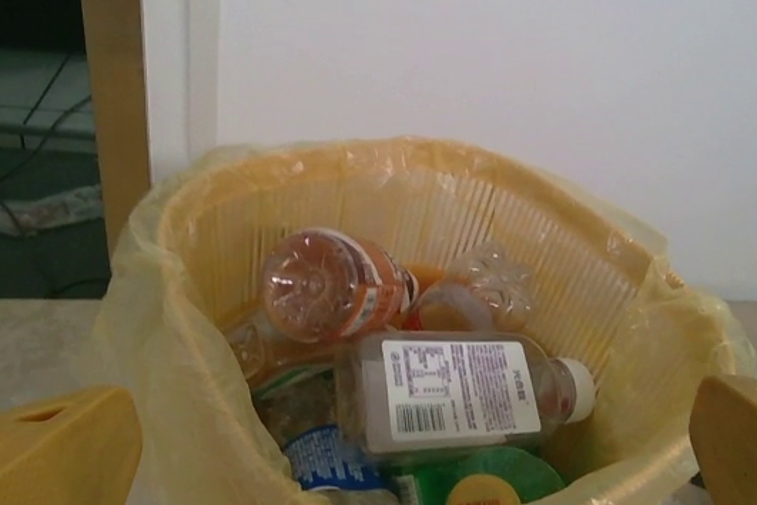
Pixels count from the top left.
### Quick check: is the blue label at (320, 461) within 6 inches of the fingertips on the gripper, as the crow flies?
No

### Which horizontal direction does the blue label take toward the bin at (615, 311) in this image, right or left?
Right

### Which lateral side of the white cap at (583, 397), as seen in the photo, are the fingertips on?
Left

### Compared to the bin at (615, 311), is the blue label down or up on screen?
Down

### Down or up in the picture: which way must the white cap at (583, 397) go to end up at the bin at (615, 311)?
Up

